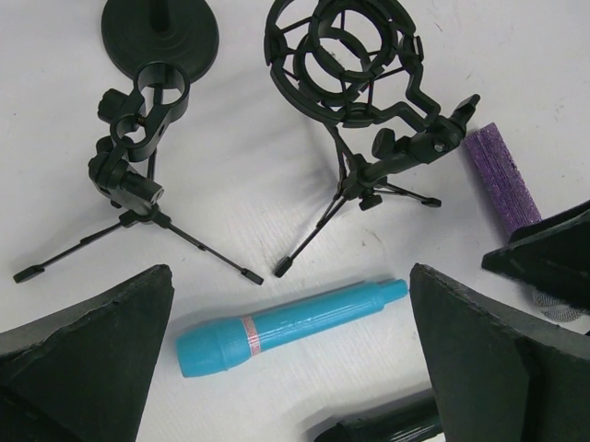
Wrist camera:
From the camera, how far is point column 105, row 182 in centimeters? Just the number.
19.3
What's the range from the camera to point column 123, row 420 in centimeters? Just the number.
10.5
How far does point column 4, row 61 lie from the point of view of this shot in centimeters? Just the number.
36.7
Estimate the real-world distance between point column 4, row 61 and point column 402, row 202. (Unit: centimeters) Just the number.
41.4
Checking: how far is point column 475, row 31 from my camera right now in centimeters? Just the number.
48.8
